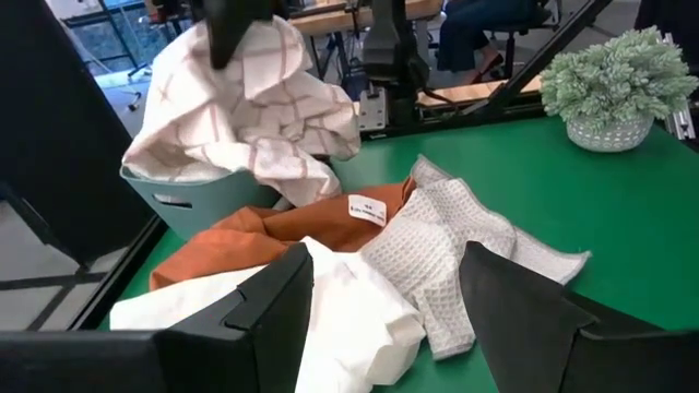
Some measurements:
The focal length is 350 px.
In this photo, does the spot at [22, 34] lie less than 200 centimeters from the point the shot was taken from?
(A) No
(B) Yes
(B)

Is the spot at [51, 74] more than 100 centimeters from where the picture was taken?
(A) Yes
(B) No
(A)

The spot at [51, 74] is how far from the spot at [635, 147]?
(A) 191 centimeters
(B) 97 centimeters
(A)

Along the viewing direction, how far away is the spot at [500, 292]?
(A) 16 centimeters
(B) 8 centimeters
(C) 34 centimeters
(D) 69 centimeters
(B)

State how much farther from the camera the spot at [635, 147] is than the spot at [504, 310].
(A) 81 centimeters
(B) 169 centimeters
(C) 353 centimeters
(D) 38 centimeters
(D)

